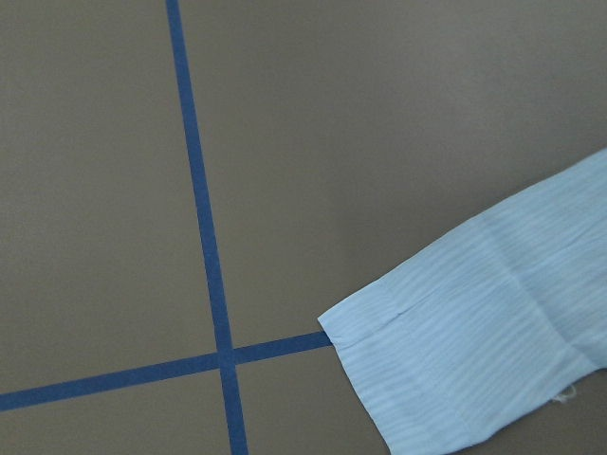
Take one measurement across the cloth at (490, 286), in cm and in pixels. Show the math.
Actual span ≈ 12.2 cm
Edges: (455, 228), (555, 394)
Apparent span = √((555 - 455)² + (394 - 228)²) = 194 px
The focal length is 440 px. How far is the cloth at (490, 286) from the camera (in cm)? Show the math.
Depth = focal length · actual span / apparent span = 440 · 12.2 / 194 = 27.7 cm
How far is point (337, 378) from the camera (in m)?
0.277
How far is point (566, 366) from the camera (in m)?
0.284
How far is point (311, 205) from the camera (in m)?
0.310
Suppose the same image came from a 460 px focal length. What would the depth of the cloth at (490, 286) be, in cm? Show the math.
Depth = focal length · actual span / apparent span = 460 · 12.2 / 194 = 28.9 cm
